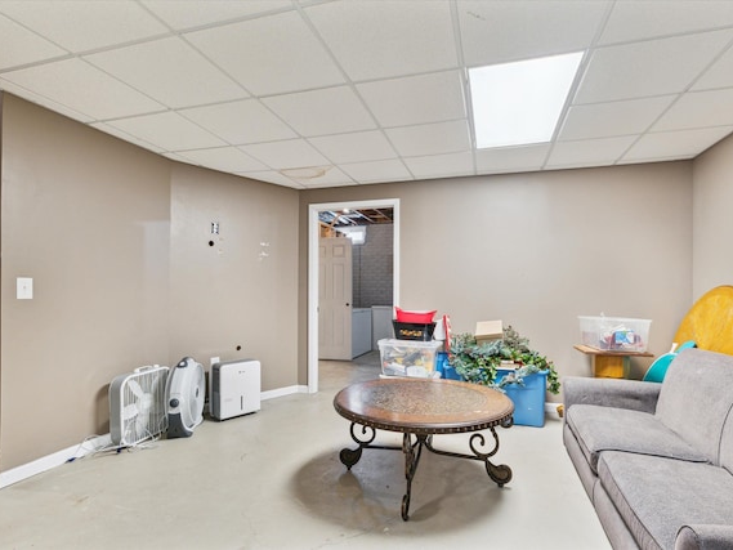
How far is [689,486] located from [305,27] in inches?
103

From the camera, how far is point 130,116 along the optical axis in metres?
2.74

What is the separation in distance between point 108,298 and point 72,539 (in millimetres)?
1754

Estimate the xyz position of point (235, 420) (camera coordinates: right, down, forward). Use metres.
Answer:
(-1.26, 1.40, 3.66)

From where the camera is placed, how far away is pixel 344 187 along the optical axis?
4.52 metres

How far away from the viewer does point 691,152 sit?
125 inches

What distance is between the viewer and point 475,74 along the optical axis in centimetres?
213

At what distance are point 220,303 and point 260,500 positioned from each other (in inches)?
88.9

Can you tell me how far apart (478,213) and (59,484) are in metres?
4.06

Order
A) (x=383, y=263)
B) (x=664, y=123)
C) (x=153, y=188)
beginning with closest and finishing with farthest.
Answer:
(x=664, y=123) → (x=153, y=188) → (x=383, y=263)

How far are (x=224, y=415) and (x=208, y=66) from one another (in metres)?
2.97

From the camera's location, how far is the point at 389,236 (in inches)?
309

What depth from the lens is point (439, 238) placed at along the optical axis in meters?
4.15

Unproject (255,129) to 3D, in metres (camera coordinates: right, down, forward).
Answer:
(-0.84, -1.12, 2.90)

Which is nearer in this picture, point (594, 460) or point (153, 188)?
point (594, 460)

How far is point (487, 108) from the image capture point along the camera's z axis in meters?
2.60

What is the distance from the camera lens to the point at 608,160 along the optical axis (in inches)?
135

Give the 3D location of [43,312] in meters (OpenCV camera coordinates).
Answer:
(-2.22, 0.26, 2.67)

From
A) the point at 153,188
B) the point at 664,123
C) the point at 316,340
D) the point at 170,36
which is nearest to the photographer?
the point at 170,36

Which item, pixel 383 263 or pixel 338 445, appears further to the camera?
pixel 383 263

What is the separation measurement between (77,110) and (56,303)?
4.47ft

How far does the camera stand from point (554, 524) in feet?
6.36

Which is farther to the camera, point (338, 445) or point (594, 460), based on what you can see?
point (338, 445)
